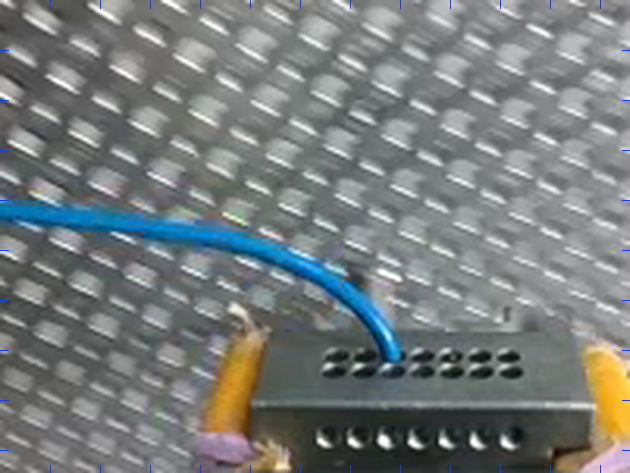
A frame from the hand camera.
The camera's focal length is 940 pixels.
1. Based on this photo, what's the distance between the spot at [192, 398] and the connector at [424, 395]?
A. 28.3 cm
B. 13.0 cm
A
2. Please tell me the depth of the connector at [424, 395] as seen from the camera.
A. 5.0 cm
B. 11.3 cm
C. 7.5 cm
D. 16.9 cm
B
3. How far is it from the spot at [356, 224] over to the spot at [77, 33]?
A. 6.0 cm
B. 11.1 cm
B
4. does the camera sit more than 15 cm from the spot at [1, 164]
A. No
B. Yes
B
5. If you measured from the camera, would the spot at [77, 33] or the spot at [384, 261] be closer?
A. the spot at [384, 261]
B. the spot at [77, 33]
B
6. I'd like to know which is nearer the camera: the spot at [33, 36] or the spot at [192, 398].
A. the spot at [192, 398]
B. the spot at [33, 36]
B
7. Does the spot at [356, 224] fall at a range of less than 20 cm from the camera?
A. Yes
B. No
B
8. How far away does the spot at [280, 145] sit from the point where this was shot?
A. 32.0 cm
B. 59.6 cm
A
